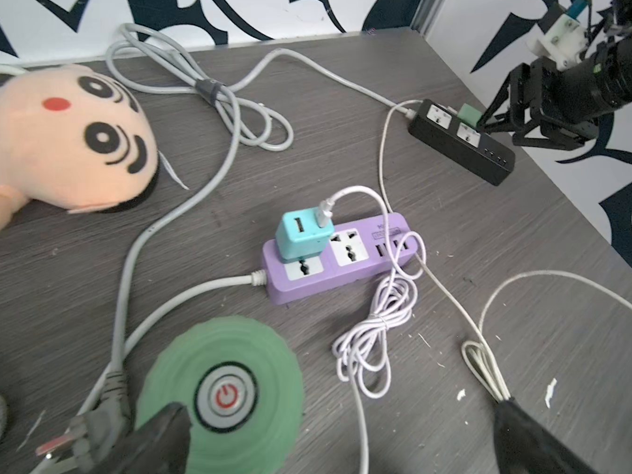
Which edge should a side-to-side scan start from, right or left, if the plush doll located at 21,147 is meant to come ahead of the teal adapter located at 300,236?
left
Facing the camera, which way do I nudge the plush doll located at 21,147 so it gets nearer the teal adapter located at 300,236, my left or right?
left
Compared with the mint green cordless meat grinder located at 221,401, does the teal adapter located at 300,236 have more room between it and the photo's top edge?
no
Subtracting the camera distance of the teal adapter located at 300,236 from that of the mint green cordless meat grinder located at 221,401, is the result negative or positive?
negative
